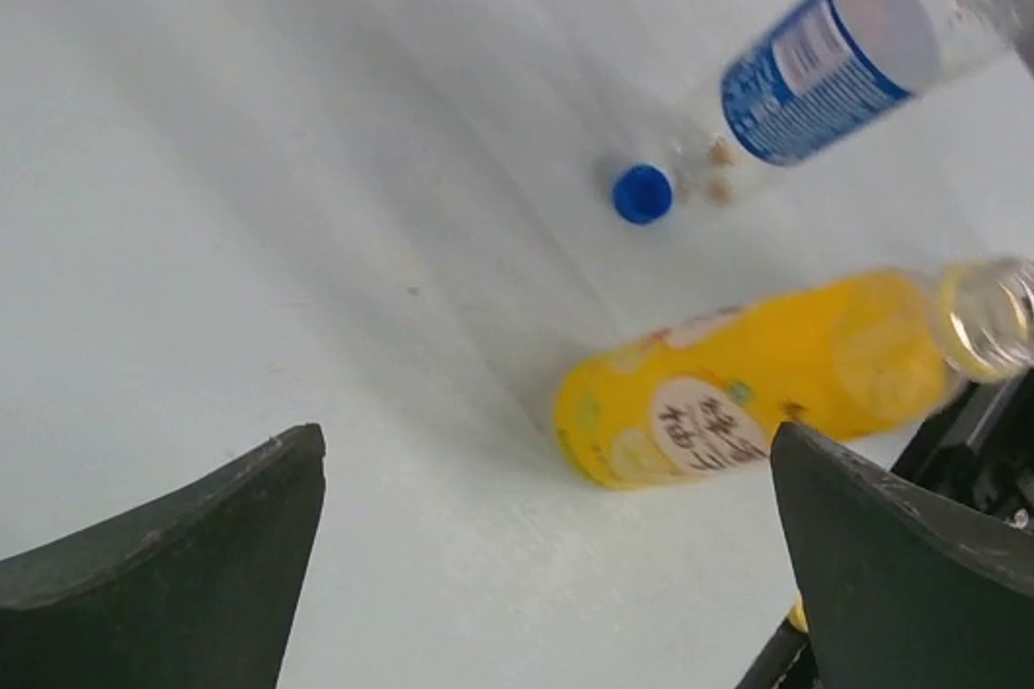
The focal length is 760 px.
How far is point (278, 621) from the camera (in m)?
0.125
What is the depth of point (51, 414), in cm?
28.1
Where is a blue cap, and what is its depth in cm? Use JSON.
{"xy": [642, 196], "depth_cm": 40.2}
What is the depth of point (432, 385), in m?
0.344
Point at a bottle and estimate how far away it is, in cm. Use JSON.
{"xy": [855, 358], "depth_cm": 21.5}
